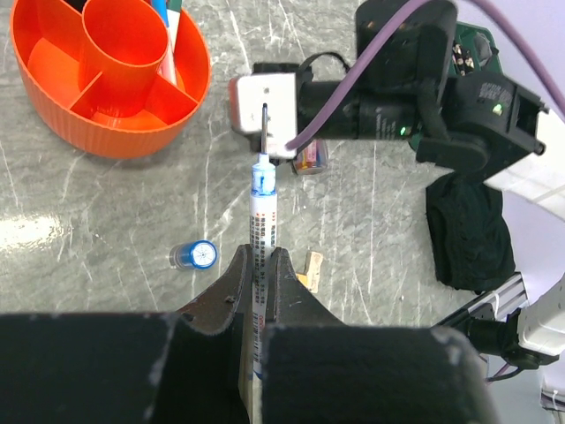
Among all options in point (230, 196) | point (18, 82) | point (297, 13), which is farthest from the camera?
point (297, 13)

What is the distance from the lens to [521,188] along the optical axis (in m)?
0.293

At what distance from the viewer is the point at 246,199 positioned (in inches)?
17.27

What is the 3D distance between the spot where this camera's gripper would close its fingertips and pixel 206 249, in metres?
0.194

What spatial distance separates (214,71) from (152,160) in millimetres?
148

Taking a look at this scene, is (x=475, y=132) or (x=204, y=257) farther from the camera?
(x=204, y=257)

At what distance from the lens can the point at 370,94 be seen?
0.297 m

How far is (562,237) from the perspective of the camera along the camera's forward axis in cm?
75.4

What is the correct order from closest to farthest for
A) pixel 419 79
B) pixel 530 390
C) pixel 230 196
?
pixel 419 79, pixel 230 196, pixel 530 390

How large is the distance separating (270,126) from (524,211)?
0.793 m

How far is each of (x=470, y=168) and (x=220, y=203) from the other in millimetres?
267

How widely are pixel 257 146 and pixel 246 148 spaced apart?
0.181 metres

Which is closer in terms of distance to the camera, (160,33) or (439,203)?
(160,33)

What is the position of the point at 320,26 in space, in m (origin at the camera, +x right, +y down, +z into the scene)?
(0.064, -0.310, 0.566)

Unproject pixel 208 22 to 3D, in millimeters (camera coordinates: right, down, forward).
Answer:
(-94, -249, 445)

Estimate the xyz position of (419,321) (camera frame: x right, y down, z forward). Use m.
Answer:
(0.241, 0.186, 0.598)

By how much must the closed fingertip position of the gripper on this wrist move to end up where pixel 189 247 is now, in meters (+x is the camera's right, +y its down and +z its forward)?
(-0.082, 0.014, 0.181)

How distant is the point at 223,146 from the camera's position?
43.1cm

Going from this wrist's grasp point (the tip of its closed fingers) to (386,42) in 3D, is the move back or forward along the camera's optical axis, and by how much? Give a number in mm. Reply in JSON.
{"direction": "forward", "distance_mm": 95}

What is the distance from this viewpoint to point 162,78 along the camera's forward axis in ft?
0.966

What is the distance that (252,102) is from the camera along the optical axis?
0.835 feet

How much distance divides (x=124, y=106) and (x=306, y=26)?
0.358 meters

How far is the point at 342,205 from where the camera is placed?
53.2 cm

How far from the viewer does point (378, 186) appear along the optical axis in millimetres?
587

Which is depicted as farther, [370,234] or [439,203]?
[439,203]

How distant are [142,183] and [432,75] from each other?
29.4cm

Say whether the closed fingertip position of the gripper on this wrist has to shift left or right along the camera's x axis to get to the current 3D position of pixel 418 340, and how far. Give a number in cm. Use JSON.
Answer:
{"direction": "right", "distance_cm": 1.9}
